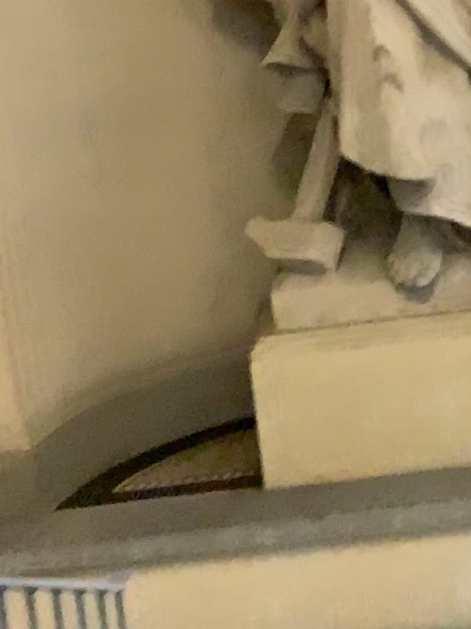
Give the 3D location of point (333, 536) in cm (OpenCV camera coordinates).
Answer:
(30, 66, 393)

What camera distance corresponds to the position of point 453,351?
4.10 m

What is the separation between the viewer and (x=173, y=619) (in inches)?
166

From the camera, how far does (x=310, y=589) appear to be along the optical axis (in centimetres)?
411

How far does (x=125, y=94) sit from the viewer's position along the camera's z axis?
4.82m

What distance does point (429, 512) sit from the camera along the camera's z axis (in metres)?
3.97

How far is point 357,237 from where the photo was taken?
14.3ft

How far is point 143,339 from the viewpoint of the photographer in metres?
4.96

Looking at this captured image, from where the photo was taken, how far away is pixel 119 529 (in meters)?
4.15

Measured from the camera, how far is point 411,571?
13.3 feet
